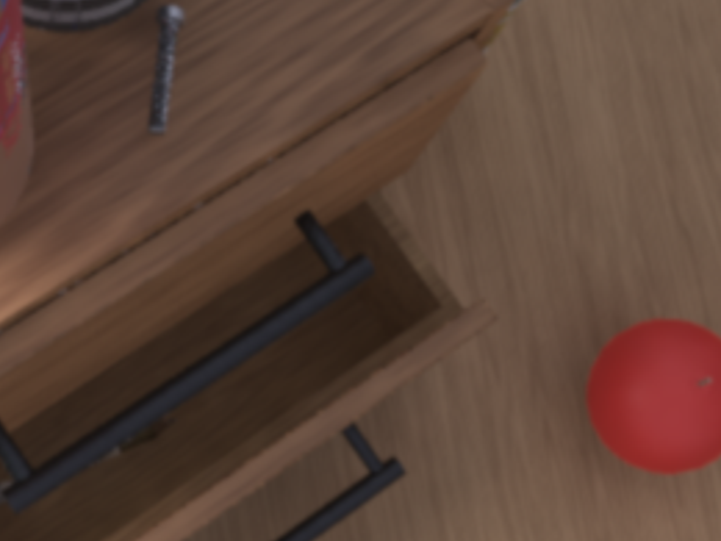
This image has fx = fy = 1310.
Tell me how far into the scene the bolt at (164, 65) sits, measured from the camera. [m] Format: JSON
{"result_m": 0.427}
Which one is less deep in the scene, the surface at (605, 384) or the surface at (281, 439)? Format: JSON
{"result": "surface at (281, 439)"}
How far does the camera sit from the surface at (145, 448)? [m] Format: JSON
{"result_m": 0.664}
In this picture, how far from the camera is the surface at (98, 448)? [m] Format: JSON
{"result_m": 0.464}
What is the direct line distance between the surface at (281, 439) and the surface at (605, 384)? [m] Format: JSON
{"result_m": 0.204}
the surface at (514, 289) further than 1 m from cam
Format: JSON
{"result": false}
